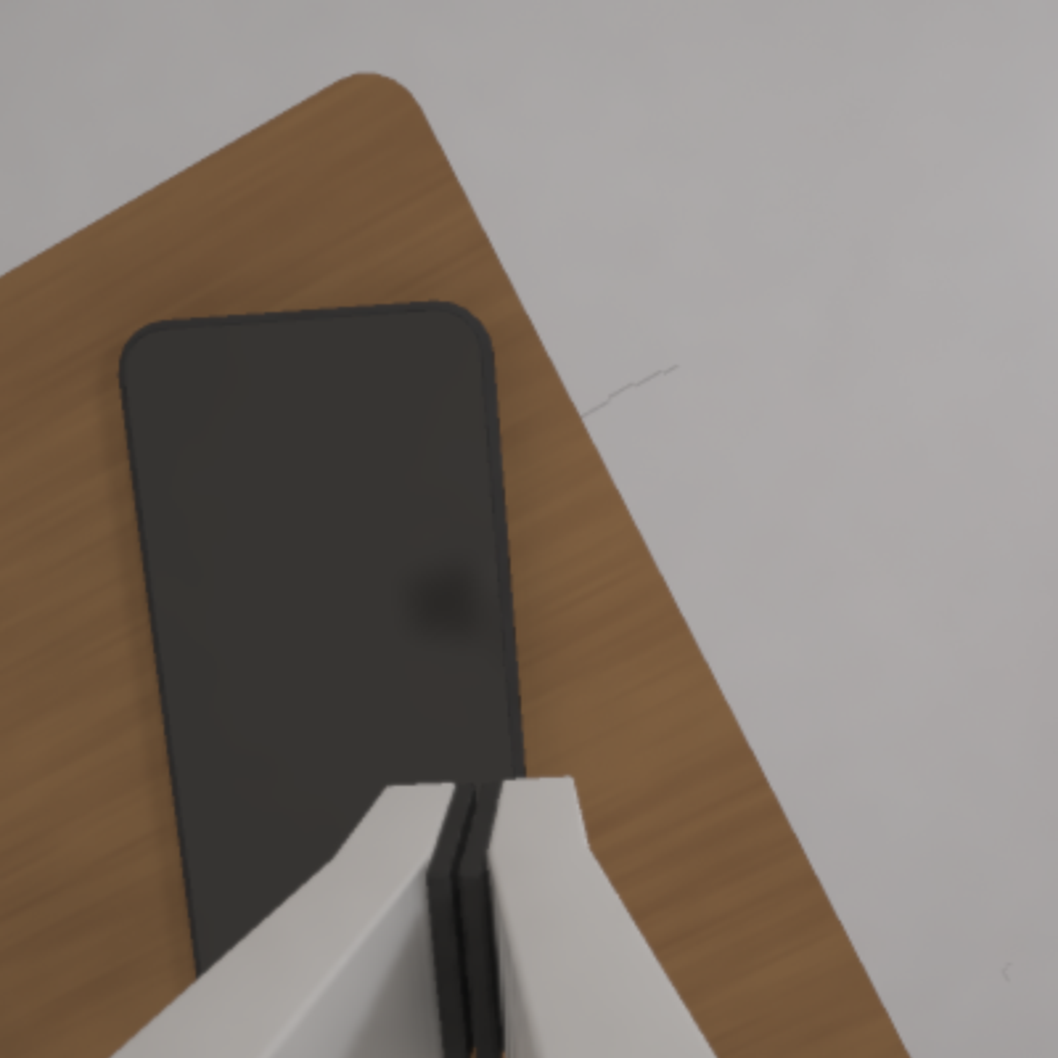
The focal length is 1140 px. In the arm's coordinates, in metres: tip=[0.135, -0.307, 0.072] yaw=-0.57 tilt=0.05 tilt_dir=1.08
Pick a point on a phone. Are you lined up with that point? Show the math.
Phone: pixel (318, 583)
Where the gripper would land: (529, 704)
Offset right in the image ≈ -0.037 m
Offset up in the image ≈ 0.028 m
Image right, in the arm's axes = (cos(yaw), sin(yaw)) = (cos(-0.57), sin(-0.57)) = (0.842, -0.540)
Image up, in the arm's axes = (-sin(yaw), cos(yaw)) = (0.540, 0.842)
Move = offset right × image right + offset up × image up = -0.037 × (0.842, -0.540) + 0.028 × (0.540, 0.842) = (-0.016, 0.044) m
New position = tip + move = (0.135, -0.307) + (-0.016, 0.044) = (0.119, -0.263) m
Length of the move = √((-0.016)² + 0.044²) = 0.047 m
Lined up (within 0.02 m)? 0.047 ≥ 0.02, so no
